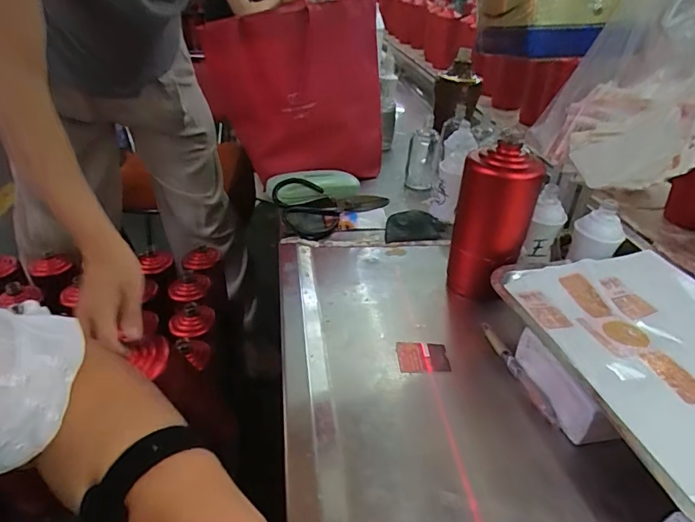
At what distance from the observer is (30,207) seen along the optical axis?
3.544 ft

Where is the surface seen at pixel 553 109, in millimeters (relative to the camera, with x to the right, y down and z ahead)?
(222, -164, 503)

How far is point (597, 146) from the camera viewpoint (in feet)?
1.67

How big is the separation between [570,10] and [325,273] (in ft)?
1.25

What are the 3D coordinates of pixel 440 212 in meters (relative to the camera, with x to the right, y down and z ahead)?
(0.147, -0.076, 0.736)

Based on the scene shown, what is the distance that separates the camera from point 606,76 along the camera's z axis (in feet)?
1.57

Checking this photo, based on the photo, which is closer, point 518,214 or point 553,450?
point 553,450

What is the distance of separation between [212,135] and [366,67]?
454mm

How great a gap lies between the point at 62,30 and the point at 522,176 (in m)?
0.73

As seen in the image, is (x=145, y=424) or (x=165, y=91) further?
(x=165, y=91)

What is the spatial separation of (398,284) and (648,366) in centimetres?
27.1

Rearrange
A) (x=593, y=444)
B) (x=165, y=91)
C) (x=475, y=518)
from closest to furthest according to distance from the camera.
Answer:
(x=475, y=518), (x=593, y=444), (x=165, y=91)

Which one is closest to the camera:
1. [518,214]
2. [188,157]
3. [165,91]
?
[518,214]

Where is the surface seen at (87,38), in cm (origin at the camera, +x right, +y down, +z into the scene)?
(-40.8, -34.9, 73.0)

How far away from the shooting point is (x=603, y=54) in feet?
1.54

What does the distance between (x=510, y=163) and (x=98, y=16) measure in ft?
2.05

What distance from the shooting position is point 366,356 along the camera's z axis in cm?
46.8

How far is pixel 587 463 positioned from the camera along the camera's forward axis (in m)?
0.39

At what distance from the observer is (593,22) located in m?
0.46

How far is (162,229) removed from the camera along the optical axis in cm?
123.8

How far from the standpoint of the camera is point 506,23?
0.49 metres

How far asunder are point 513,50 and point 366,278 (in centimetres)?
30.0

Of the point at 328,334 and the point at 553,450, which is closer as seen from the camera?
the point at 553,450
